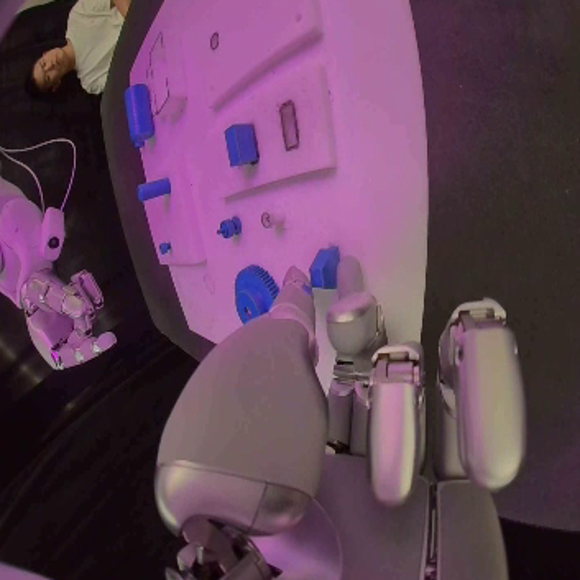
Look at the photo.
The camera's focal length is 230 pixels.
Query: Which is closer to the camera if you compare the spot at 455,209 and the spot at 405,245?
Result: The spot at 455,209.
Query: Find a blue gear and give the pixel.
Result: 255,290
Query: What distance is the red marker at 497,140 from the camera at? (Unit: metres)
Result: Not in view.
